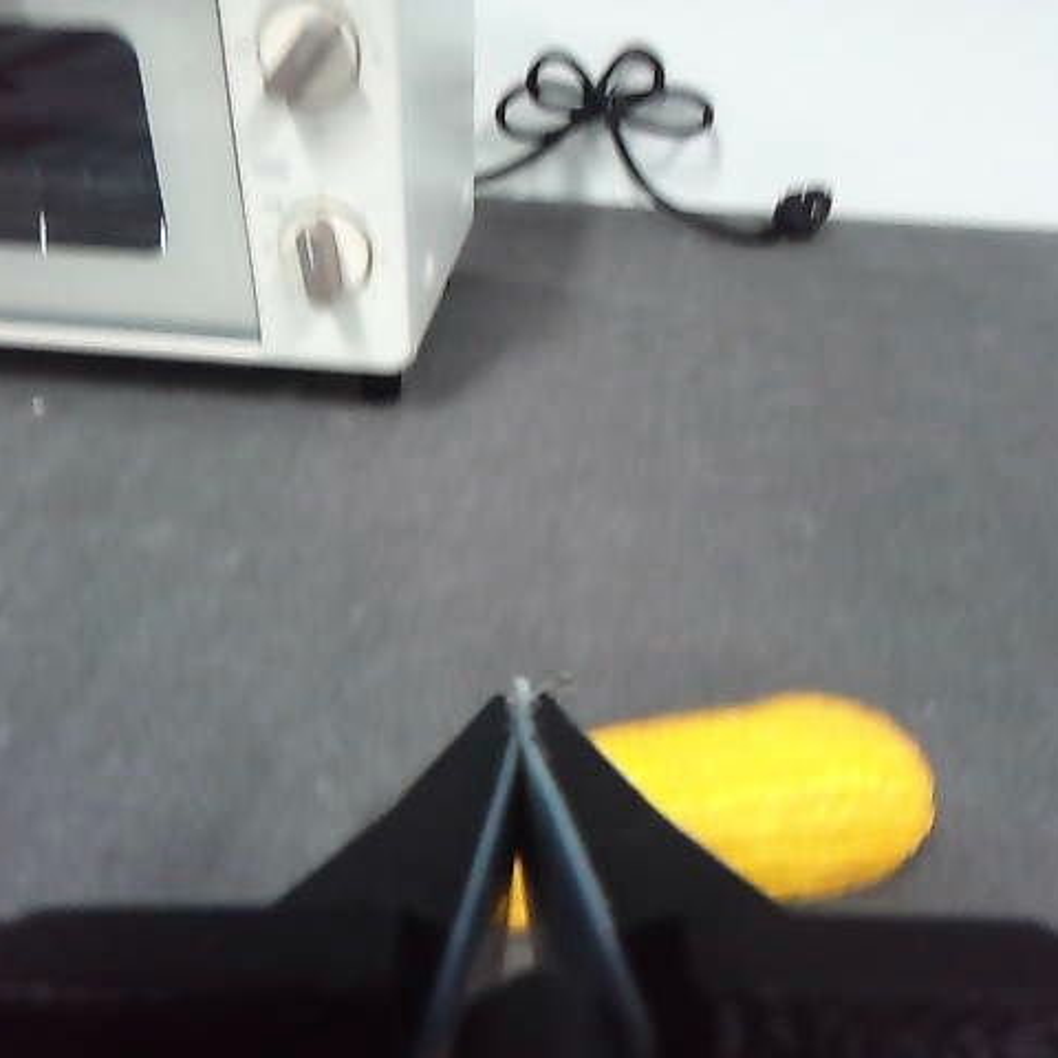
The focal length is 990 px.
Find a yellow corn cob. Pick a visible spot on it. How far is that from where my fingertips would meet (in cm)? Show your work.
Where the fingertips would meet: at (523, 717), depth ≈ 13.4 cm
Yellow corn cob: at (803, 787), depth ≈ 23.3 cm
Ahead = object depth - fingertip depth = 23.3 - 13.4 = 9.9 cm
Right of the fingertips ≈ 6.5 cm
Down from the fingertips ≈ 3.5 cm
Total distance = √(ahead² + right² + down²) = √(9.9² + 6.5² + 3.5²) = 12.3 cm
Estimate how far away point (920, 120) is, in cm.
69.2
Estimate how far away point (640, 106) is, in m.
0.691
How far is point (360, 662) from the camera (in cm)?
31.1
